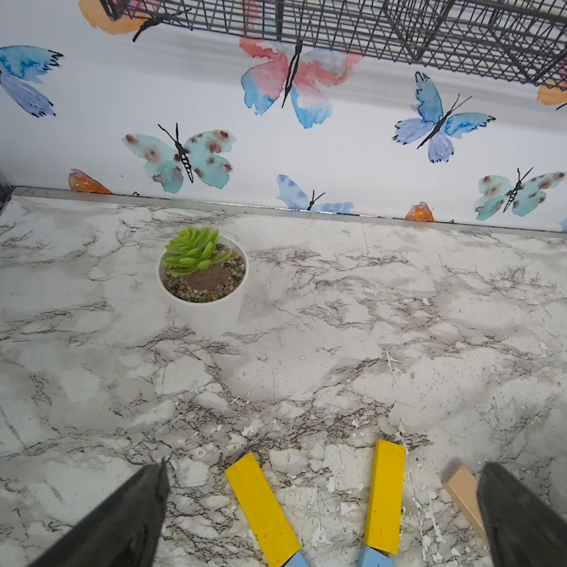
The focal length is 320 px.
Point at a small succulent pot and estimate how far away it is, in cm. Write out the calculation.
Position in the image: (204, 294)
Edge pixels: (156, 270), (245, 292)
Size in the image = √((245 - 156)² + (292 - 270)²) = 92 px
Real size ≈ 9.0 cm
Depth = focal length · real size / size in the image = 320 · 9.0 / 92 = 31.3 cm
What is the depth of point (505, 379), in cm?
42.5
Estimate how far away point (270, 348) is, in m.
0.39
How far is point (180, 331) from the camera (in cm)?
38.4
